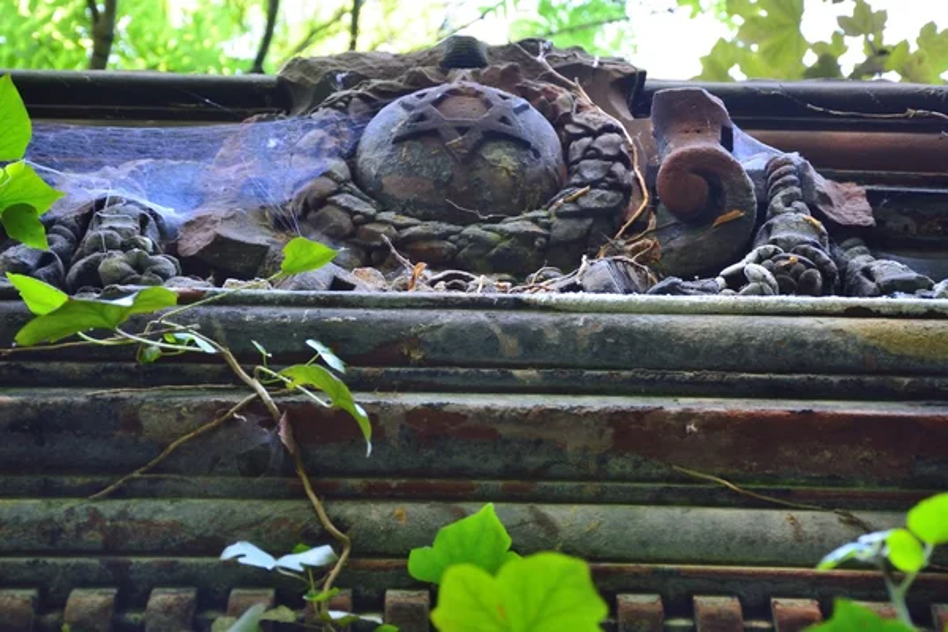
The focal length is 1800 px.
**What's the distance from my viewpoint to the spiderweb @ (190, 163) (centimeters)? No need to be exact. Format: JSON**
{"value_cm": 249}

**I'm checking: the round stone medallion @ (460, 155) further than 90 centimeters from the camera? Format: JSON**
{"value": true}

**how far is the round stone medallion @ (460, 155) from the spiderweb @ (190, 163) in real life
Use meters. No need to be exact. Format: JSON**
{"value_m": 0.42}

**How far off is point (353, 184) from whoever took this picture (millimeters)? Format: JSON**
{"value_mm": 2350}

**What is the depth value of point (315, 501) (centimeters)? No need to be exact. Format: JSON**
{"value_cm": 169}

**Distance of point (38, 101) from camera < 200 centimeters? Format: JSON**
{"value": false}

